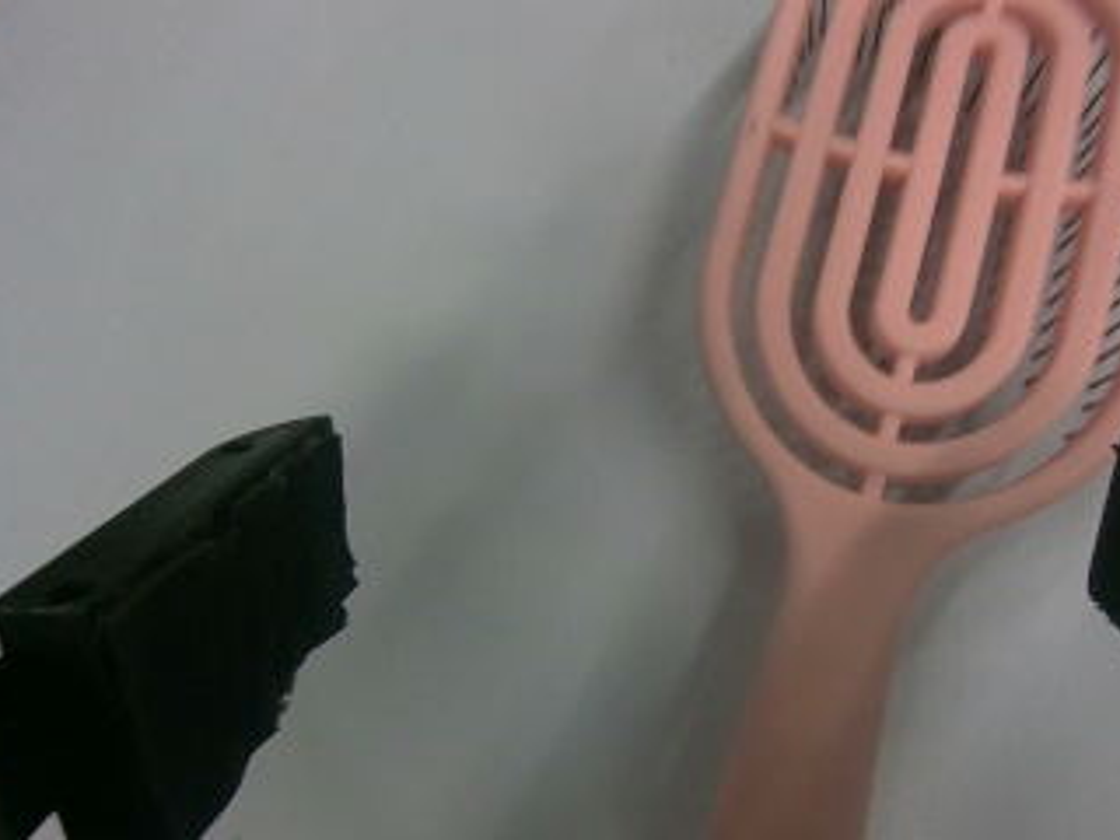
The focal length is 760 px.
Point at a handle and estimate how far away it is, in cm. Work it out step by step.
Location: (799, 775)
Edge pixels: (760, 669), (885, 703)
Apparent span = sqrt((885 - 760)^2 + (703 - 669)^2) = 130 px
Real span: about 2.0 cm
Distance from the camera = focal length * real span / apparent span = 760 * 2.0 / 130 = 11.7 cm
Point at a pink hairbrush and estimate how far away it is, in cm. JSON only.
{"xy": [960, 229], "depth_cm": 12.0}
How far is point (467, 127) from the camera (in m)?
0.175
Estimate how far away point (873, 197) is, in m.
0.122
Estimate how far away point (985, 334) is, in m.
0.120
